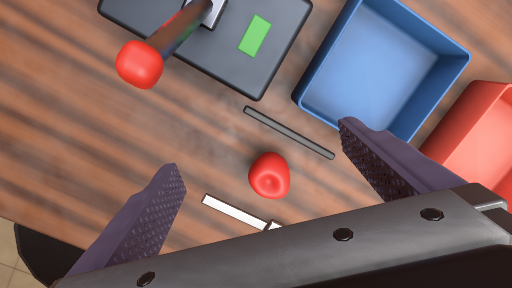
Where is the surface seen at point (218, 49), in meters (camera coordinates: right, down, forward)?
(-0.033, -0.083, 0.241)

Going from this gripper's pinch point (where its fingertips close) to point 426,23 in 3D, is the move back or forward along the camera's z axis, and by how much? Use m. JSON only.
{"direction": "forward", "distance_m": 0.075}

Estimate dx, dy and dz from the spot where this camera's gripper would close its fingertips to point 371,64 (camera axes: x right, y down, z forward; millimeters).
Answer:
(131, -100, 130)

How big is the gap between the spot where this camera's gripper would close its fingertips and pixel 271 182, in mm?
134

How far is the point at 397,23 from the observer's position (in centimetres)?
29.5

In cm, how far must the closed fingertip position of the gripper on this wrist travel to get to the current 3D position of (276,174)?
12.2

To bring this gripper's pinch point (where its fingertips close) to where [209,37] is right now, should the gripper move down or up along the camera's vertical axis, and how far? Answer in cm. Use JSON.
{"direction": "up", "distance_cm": 10.1}

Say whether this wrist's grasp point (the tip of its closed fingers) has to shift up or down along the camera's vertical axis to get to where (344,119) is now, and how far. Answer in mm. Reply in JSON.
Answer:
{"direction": "up", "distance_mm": 24}

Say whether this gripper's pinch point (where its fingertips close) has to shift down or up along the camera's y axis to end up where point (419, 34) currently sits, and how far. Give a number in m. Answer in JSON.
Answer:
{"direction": "up", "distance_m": 0.125}

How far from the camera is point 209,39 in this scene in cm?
23.8

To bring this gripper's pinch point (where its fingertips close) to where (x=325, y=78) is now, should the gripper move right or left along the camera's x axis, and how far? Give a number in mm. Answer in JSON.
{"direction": "right", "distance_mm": 79}

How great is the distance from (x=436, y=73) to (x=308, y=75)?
0.483 feet

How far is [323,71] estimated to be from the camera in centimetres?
31.6

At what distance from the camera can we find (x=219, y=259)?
0.226 feet

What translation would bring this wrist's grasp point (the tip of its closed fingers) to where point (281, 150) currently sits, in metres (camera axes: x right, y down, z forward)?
(0.030, -0.001, 0.161)

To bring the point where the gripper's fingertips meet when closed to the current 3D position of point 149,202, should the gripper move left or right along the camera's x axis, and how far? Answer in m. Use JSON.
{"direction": "left", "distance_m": 0.056}

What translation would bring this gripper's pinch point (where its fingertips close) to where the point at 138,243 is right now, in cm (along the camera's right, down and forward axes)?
(-5.4, 3.5, -6.3)

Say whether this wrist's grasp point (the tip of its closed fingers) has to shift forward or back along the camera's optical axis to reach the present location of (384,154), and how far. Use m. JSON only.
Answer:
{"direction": "back", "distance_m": 0.067}

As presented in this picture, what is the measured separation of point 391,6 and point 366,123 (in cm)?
13.0

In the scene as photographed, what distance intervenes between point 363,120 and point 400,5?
5.07 inches
